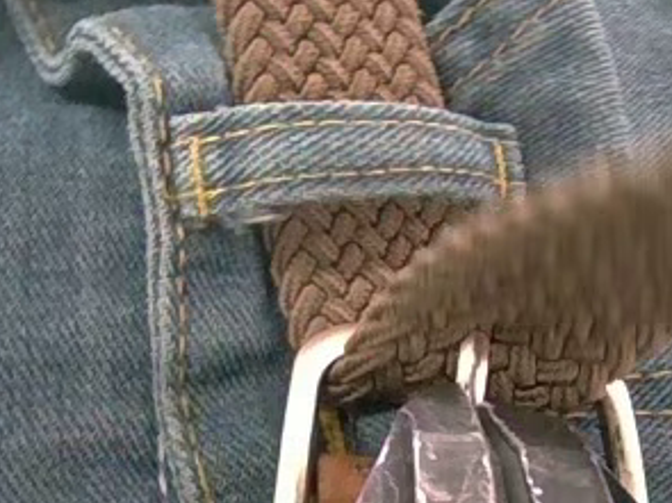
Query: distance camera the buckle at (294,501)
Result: I'd estimate 9.8 cm.
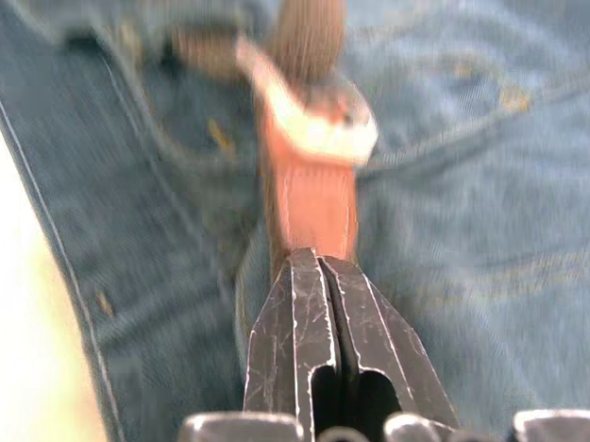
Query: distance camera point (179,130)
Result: I'd estimate 14.0 cm.
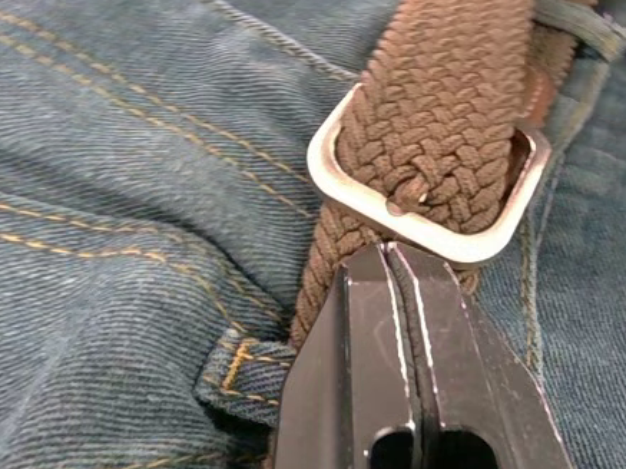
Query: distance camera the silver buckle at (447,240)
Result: I'd estimate 9.3 cm.
